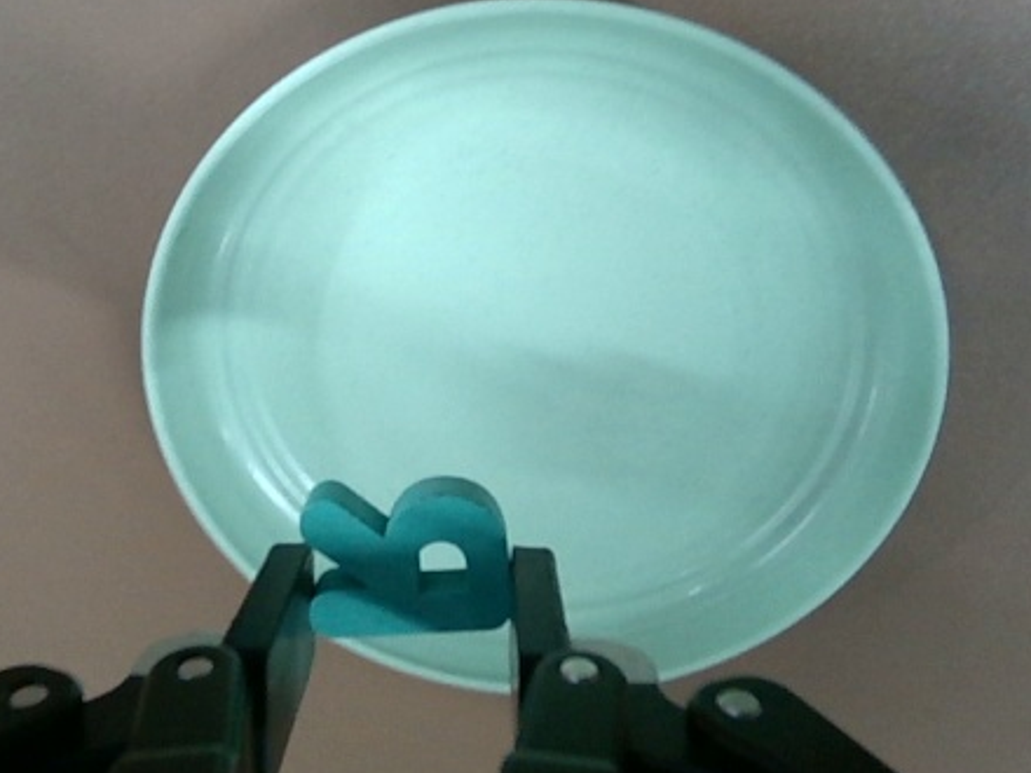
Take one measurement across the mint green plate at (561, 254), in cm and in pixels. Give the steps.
Actual size ≈ 19.1 cm
Opposite edges: (168, 222), (941, 414)
Size in the image = √((941 − 168)² + (414 − 222)²) = 796 px
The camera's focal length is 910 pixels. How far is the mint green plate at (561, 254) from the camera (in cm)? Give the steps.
Depth = focal length × actual size / size in the image = 910 × 19.1 / 796 = 21.8 cm
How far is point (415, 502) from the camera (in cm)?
14.5
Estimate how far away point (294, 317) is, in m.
0.248
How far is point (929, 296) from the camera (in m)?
0.208
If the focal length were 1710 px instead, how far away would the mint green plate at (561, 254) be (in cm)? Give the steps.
Depth = focal length × actual size / size in the image = 1710 × 19.1 / 796 = 41.0 cm
